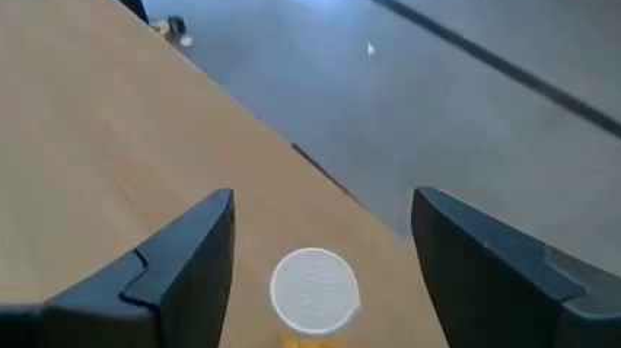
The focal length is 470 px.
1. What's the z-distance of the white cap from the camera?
14.0 centimeters
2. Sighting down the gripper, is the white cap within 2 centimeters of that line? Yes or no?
No
